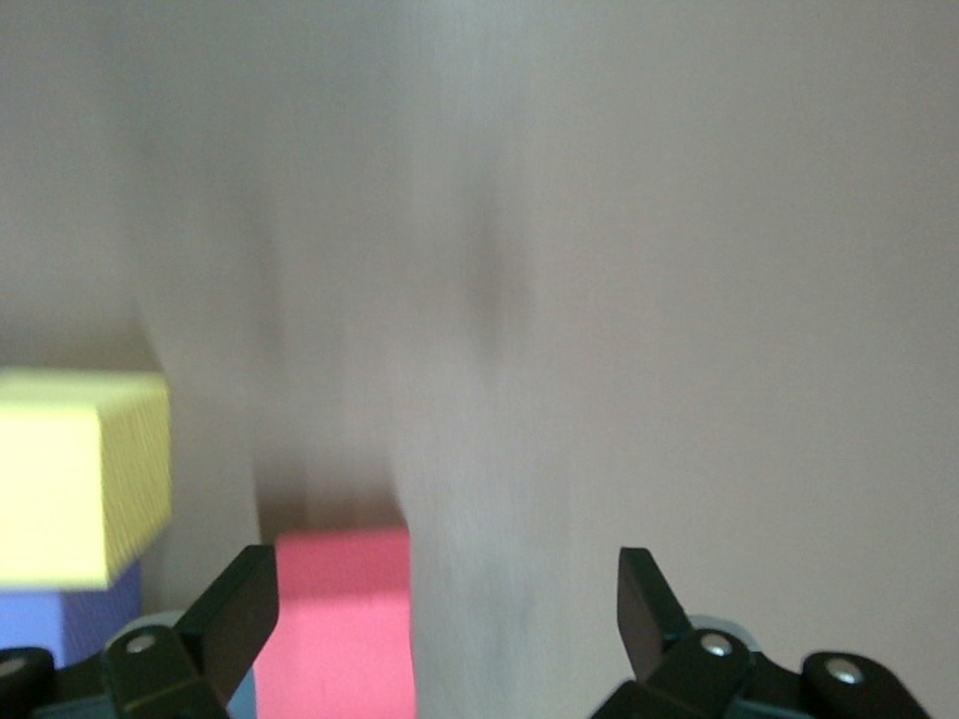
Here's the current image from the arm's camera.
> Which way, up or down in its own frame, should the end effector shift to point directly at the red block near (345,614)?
Down.
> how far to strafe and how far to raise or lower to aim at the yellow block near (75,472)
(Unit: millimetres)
Left 124 mm; up 25 mm.
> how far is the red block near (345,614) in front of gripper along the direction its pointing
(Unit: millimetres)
Around 35 mm.
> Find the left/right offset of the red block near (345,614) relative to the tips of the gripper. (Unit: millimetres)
Left 38 mm.
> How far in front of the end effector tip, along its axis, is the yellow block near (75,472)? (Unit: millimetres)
Around 26 mm.
